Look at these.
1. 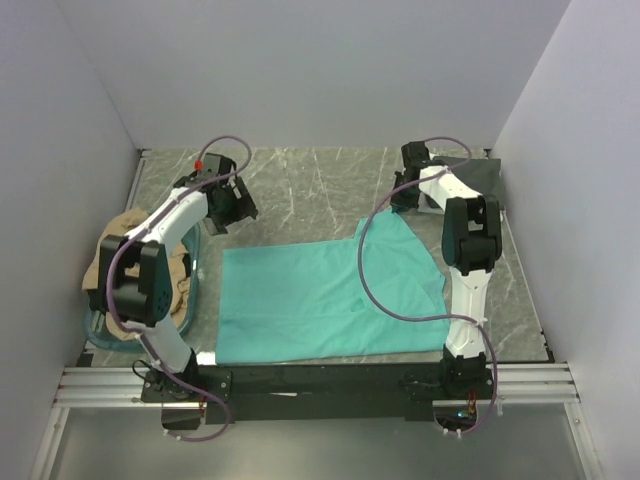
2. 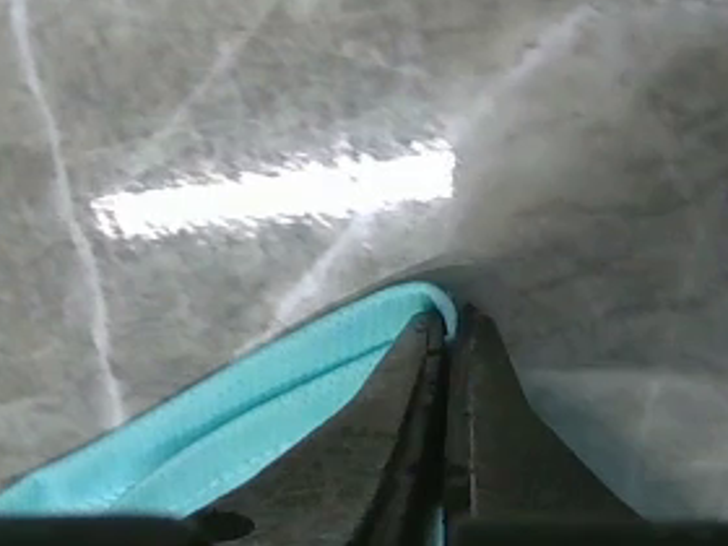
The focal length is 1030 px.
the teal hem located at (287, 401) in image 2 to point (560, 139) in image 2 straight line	65 mm.
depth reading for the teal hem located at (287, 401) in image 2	168 mm.
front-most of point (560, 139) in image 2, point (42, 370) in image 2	Point (560, 139) in image 2.
